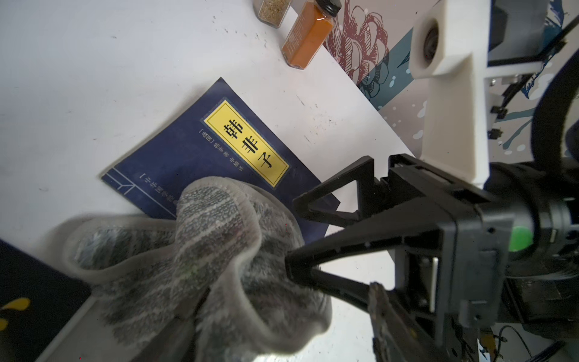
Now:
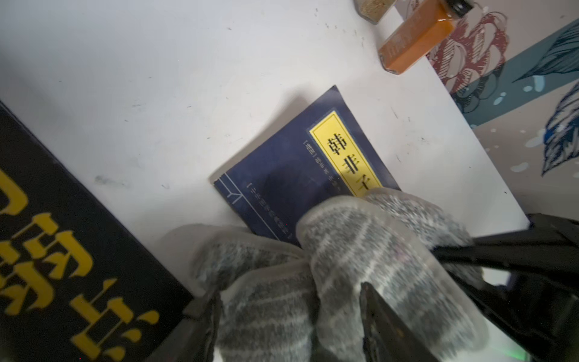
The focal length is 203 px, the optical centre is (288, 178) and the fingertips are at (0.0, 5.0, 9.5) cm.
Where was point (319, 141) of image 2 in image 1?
[215, 128]
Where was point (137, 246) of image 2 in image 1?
[11, 250]
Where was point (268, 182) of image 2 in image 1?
[164, 170]
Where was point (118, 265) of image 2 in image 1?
out of view
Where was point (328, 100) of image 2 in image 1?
[217, 91]
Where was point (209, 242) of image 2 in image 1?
[83, 231]
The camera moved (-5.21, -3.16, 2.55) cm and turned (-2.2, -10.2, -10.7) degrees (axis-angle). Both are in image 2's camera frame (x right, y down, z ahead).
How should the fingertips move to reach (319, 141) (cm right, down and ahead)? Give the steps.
Match in image 1: (215, 128)
Lens distortion: small
Corrected for the turn = (215, 128) rotated by (2.2, 10.2, 10.7) degrees = (264, 113)
Disparity in x = 264 - 319 = -55 px
Pixels from centre = 264 - 288 = -24 px
Depth = (focal length * move right - pixels from centre * move ahead) / disparity = (203 * (-5.21) - (-24) * 2.55) / (-55) = (-1057.63 - (-61.2)) / (-55) = -996.43 / (-55) = 18.1 cm
Right of the camera = (x - centre x) * depth / focal length = (319 - 288) * 18.1 / 203 = 2.8 cm
Down from the camera = (y - centre y) * depth / focal length = (141 - 178) * 18.1 / 203 = -3.3 cm
From the fingertips = (right, down, depth) - fingertips = (2.8, -3.3, 18.1) - (0.0, 5.0, 9.5) = (2.8, -8.3, 8.6) cm
Between the fingers? no
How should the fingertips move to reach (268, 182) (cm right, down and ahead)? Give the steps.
Match in image 1: (164, 170)
Lens distortion: small
Corrected for the turn = (164, 170) rotated by (2.2, 10.2, 10.7) degrees = (213, 145)
Disparity in x = 213 - 268 = -55 px
Pixels from centre = 213 - 288 = -75 px
Depth = (focal length * move right - pixels from centre * move ahead) / disparity = (203 * (-5.21) - (-75) * 2.55) / (-55) = (-1057.63 - (-191.25)) / (-55) = -866.38 / (-55) = 15.8 cm
Right of the camera = (x - centre x) * depth / focal length = (268 - 288) * 15.8 / 203 = -1.6 cm
Down from the camera = (y - centre y) * depth / focal length = (182 - 178) * 15.8 / 203 = 0.3 cm
From the fingertips = (right, down, depth) - fingertips = (-1.6, 0.3, 15.8) - (0.0, 5.0, 9.5) = (-1.6, -4.7, 6.3) cm
Between the fingers? no
